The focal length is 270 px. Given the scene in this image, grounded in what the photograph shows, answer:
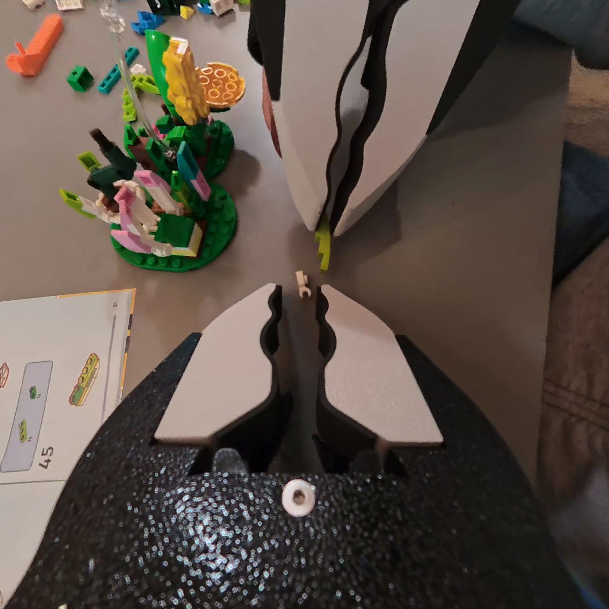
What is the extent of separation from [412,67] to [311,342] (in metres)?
0.117

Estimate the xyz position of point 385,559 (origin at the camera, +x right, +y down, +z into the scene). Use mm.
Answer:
(12, 40, 43)

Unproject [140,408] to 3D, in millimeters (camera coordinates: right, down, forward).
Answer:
(-42, 26, 67)

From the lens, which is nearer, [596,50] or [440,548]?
[440,548]

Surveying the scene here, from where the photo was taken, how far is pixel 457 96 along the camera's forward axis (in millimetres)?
105

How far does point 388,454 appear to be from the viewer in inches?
2.47

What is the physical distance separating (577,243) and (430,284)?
0.729ft

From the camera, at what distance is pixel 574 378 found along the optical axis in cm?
18.0

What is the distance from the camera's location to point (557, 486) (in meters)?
0.174

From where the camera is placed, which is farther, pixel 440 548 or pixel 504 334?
pixel 504 334

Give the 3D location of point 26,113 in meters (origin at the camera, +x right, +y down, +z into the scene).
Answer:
(-0.223, -0.153, 0.213)

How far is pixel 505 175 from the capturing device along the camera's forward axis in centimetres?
15.9

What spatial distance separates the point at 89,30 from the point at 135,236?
268 mm

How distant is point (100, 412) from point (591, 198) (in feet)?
1.381

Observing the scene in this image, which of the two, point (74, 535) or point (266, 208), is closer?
point (74, 535)

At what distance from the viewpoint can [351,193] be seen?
12.1 cm

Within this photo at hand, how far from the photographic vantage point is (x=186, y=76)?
5.04 inches

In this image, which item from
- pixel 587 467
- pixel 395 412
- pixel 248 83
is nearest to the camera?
pixel 395 412

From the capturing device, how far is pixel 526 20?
0.579 ft

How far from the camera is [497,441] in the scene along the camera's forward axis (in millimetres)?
64

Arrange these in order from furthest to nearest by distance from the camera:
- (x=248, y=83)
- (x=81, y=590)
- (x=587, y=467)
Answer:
1. (x=248, y=83)
2. (x=587, y=467)
3. (x=81, y=590)

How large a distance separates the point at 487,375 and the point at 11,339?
0.850 feet

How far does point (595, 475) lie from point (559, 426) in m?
0.028
